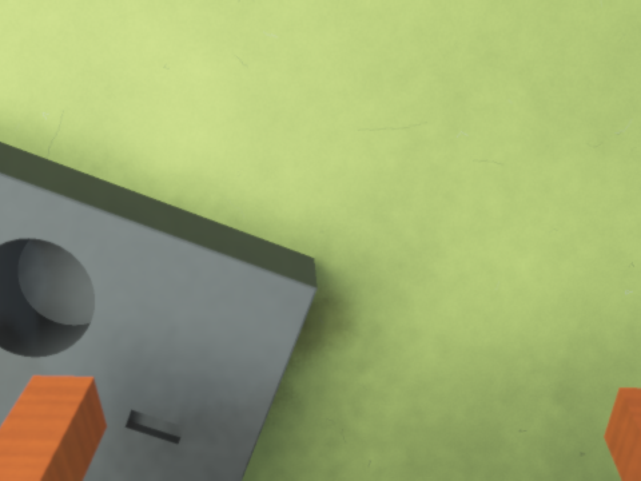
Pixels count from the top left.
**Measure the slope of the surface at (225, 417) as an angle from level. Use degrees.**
0°

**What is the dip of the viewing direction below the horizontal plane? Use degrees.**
80°

